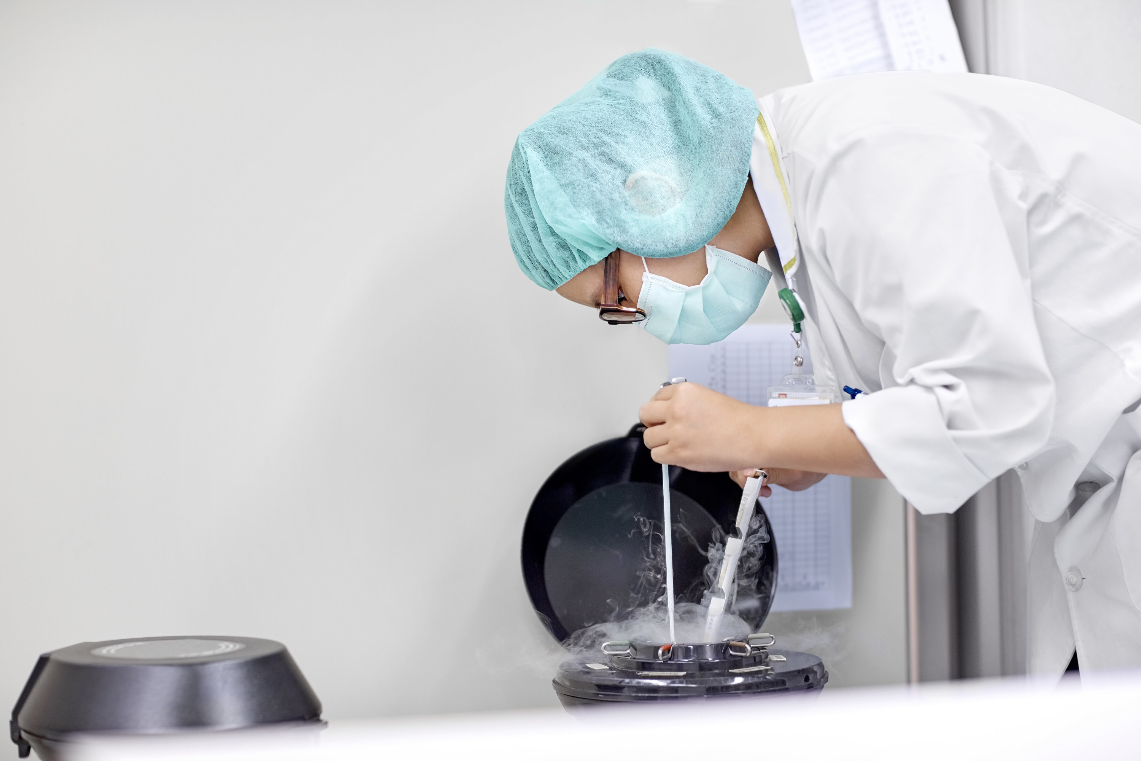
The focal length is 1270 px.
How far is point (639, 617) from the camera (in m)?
1.344
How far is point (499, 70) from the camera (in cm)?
138.9
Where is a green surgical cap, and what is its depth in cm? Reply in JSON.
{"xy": [630, 167], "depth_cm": 112.7}
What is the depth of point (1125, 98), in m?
1.352
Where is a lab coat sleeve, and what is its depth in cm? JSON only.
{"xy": [938, 311], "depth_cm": 97.2}
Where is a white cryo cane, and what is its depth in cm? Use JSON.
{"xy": [734, 553], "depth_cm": 123.3}
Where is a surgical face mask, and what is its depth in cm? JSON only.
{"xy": [703, 300], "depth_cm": 118.0}
